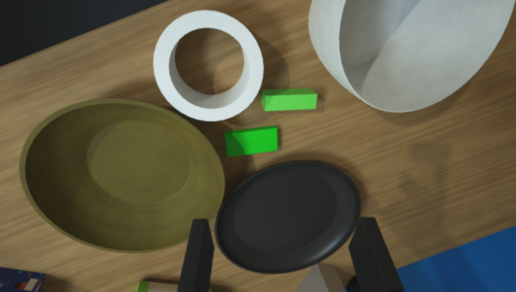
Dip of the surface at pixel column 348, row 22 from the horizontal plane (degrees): 0°
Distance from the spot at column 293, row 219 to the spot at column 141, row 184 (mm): 234mm
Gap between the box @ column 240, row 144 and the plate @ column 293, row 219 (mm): 17mm
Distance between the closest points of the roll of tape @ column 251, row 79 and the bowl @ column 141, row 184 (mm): 4mm
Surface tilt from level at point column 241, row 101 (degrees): 1°
